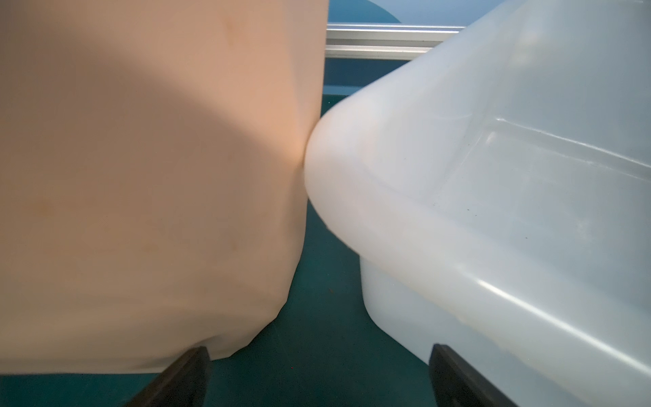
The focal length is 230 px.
Which is at a greater distance from the camera, pixel (575, 131) or pixel (237, 72)? Pixel (575, 131)
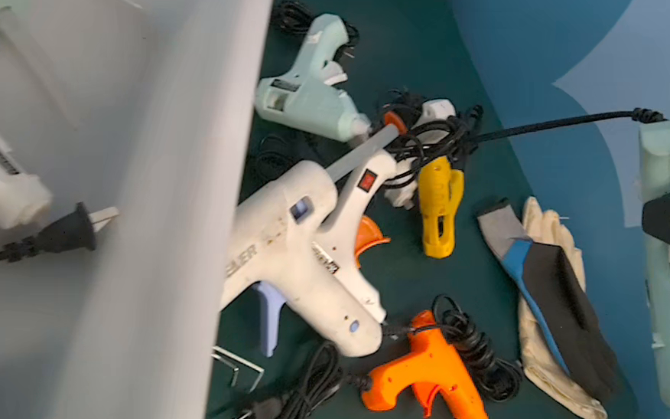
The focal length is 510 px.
Which is at a greater distance from the camera, pixel (378, 277) or pixel (274, 381)? Pixel (378, 277)
